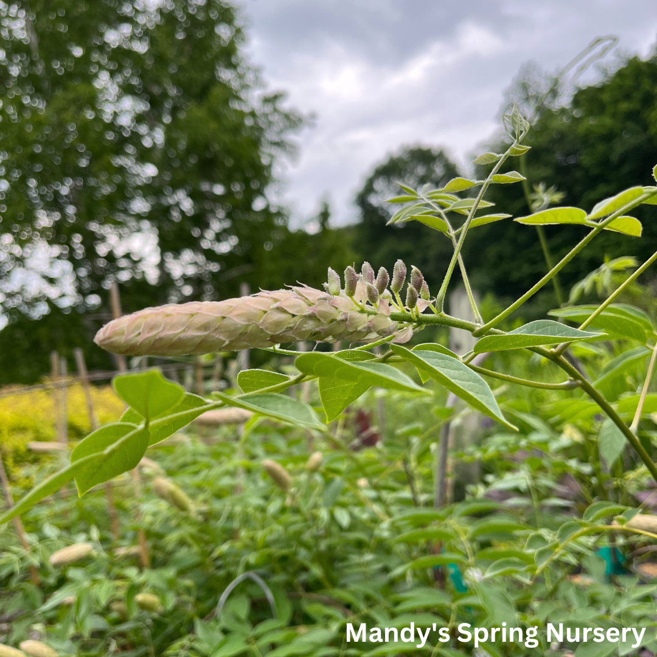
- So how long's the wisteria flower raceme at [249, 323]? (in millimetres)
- 103 millimetres
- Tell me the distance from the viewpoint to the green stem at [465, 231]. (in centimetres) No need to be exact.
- 25 centimetres
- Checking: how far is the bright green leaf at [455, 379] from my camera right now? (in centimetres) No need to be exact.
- 20 centimetres
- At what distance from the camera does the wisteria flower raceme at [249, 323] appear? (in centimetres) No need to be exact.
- 21 centimetres
